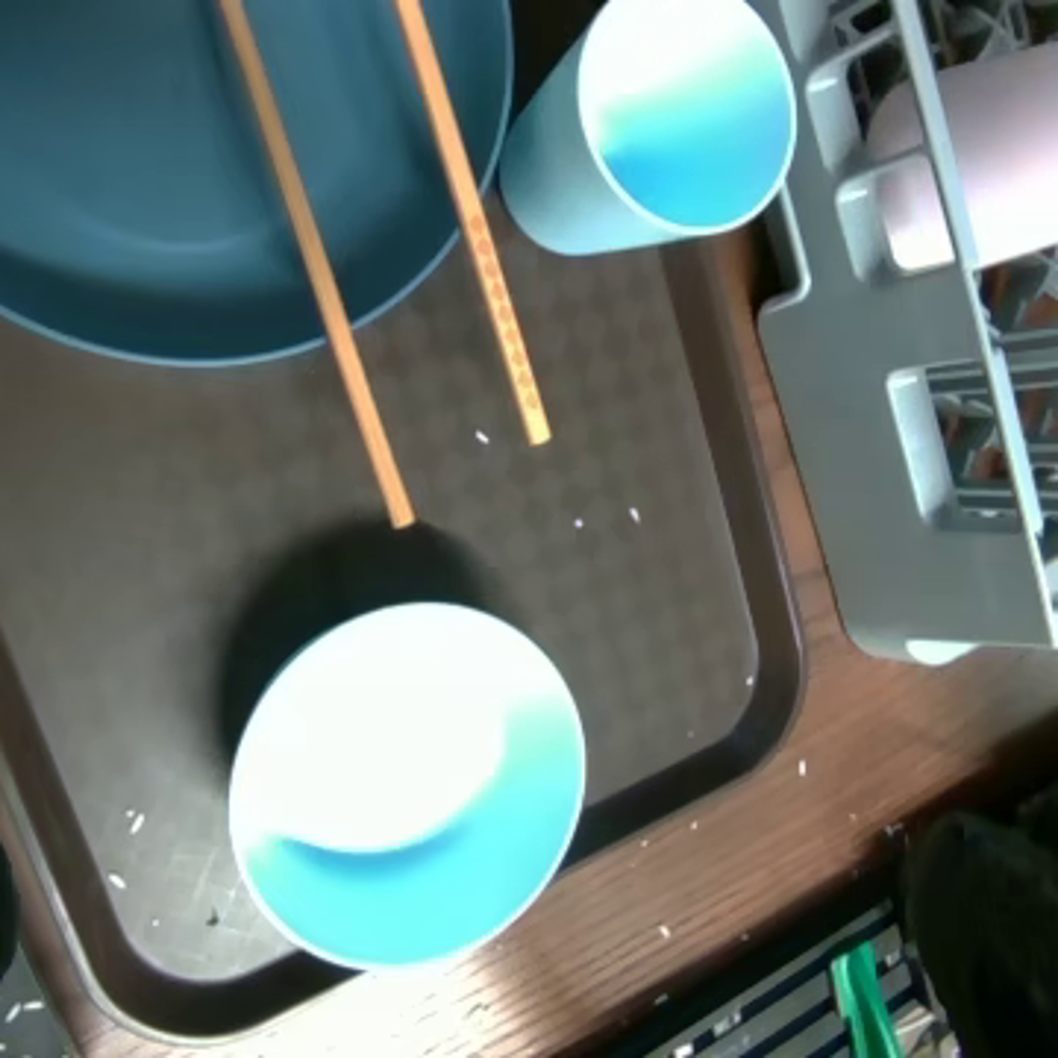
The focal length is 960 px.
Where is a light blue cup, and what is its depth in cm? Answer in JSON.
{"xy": [409, 750], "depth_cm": 34.9}
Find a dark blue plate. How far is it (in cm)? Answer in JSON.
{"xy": [39, 127], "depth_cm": 29.4}
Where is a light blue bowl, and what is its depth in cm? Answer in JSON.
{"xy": [377, 909], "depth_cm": 32.9}
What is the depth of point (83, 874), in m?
0.315
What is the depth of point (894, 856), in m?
0.448
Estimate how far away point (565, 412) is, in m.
0.367
